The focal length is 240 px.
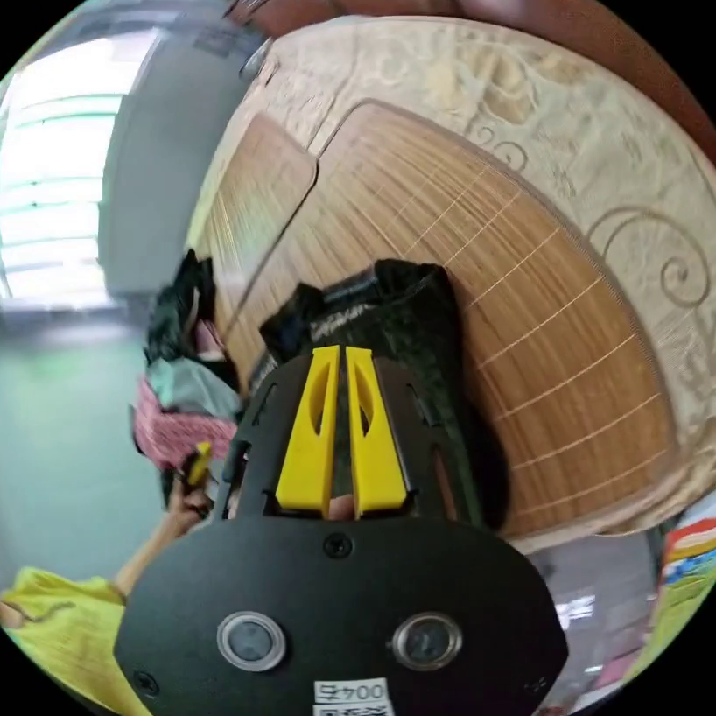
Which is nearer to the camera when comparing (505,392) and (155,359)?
(505,392)

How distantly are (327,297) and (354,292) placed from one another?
6.8cm

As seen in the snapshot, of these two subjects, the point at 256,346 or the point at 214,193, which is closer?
the point at 256,346

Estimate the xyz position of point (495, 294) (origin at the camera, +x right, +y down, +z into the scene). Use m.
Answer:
(0.166, -0.075, 0.260)

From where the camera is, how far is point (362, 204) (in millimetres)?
368

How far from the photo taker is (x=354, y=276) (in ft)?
1.236

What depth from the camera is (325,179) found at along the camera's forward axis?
1.372ft

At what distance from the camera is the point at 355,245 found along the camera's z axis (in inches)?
15.30

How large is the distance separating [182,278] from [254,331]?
629 millimetres

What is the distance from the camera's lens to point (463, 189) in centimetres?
25.9

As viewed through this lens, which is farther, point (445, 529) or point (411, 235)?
point (411, 235)

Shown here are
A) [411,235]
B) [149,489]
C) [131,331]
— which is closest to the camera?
[411,235]

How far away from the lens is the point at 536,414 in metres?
0.239

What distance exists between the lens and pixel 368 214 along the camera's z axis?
36.4 centimetres

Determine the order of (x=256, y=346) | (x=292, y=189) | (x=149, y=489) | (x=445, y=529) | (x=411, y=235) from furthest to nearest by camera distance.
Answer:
(x=149, y=489) → (x=256, y=346) → (x=292, y=189) → (x=411, y=235) → (x=445, y=529)

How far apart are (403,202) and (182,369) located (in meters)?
0.830

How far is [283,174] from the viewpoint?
50.5 cm

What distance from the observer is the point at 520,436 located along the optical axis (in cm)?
25.2

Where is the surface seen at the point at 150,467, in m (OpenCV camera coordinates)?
(-1.877, 1.006, 1.574)

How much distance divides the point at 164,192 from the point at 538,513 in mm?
2535

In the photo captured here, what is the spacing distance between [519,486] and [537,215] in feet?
1.077

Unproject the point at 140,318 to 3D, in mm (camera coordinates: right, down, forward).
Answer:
(-2433, -451, 2036)

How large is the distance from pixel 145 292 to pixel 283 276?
252.8 centimetres
